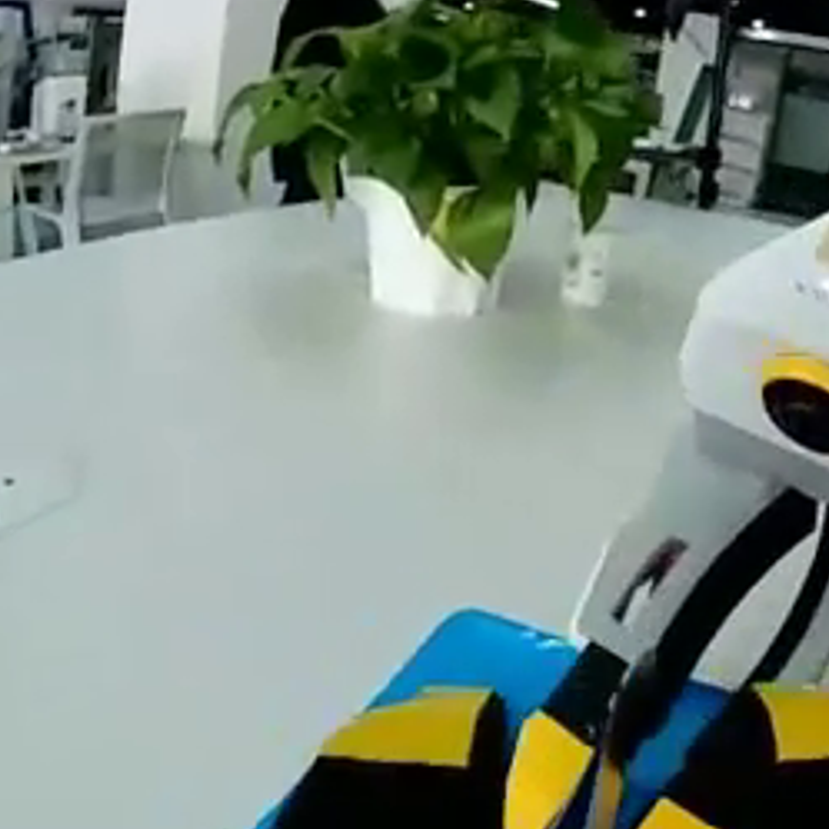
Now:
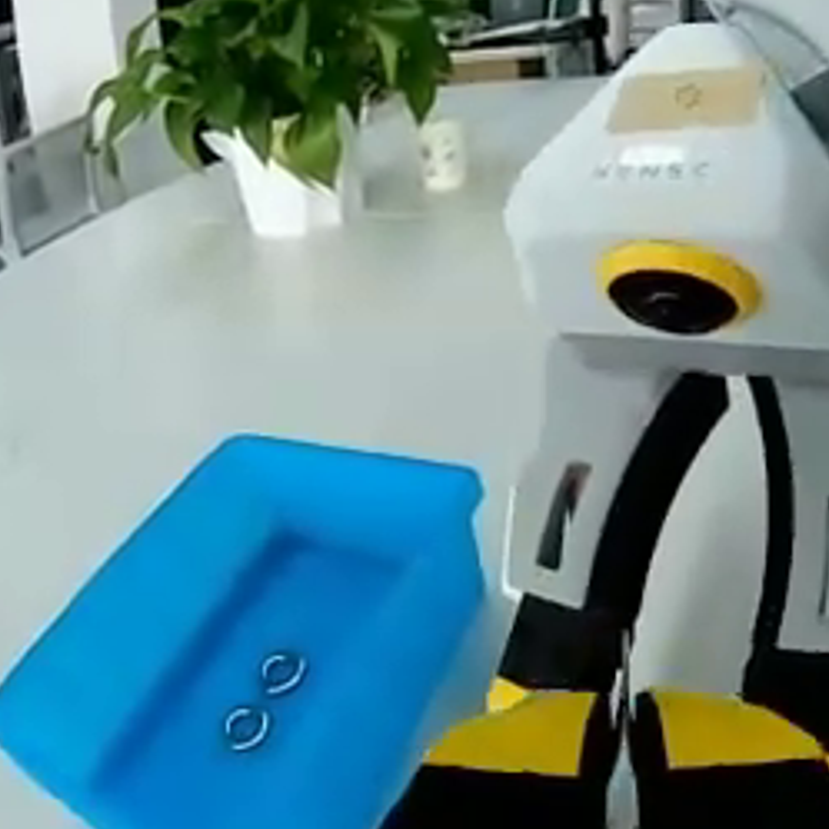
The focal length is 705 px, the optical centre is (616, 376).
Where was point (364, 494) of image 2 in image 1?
hidden
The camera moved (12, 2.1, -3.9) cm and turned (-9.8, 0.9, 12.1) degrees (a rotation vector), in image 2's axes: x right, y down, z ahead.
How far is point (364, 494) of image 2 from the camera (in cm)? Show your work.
Match in image 1: hidden, so can't triangulate
Depth ≈ 25.4 cm
